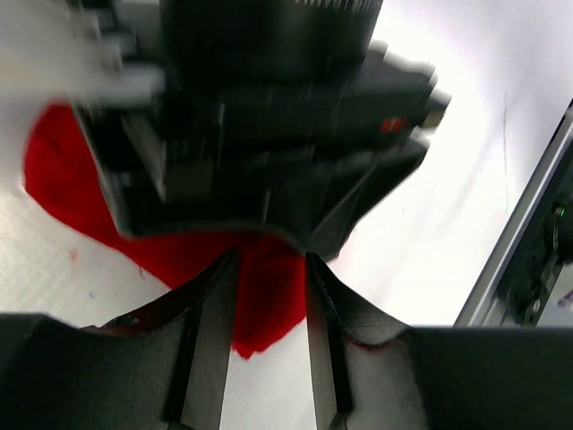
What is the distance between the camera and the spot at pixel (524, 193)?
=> ~32.2 cm
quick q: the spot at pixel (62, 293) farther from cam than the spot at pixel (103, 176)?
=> yes
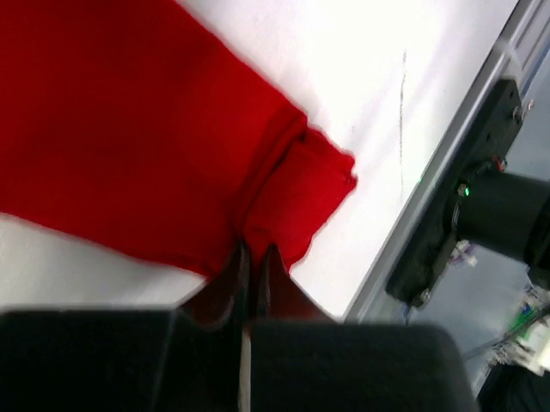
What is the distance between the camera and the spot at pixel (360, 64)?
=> ~17.3 cm
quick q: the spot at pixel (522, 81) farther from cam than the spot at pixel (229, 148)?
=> yes
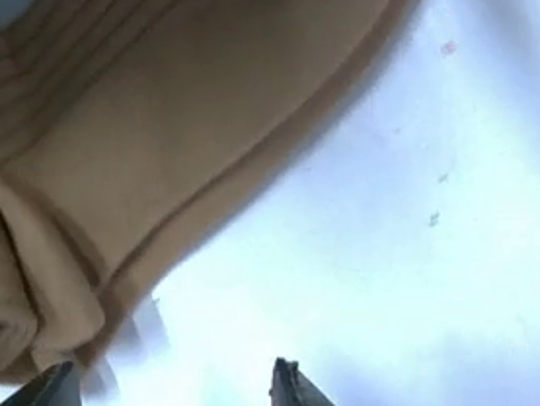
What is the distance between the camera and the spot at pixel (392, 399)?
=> ~19.9 cm
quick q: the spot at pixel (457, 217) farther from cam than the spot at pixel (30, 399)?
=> yes
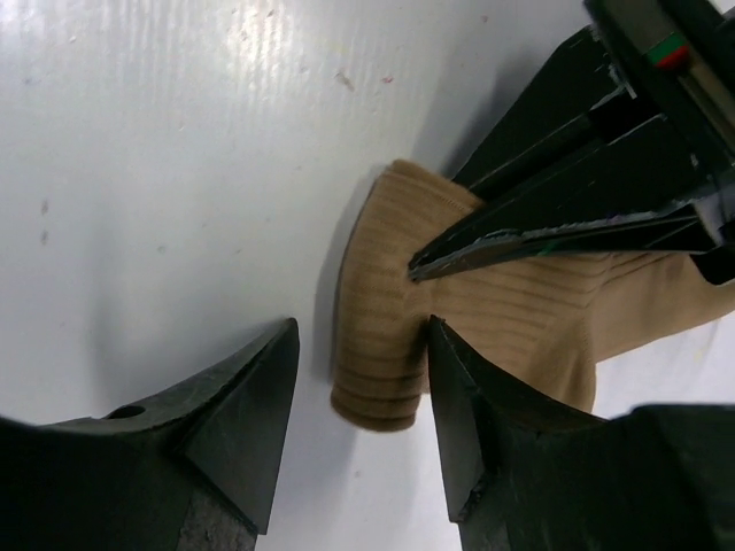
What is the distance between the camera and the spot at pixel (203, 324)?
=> ~13.8 cm
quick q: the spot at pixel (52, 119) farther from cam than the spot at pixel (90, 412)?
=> no
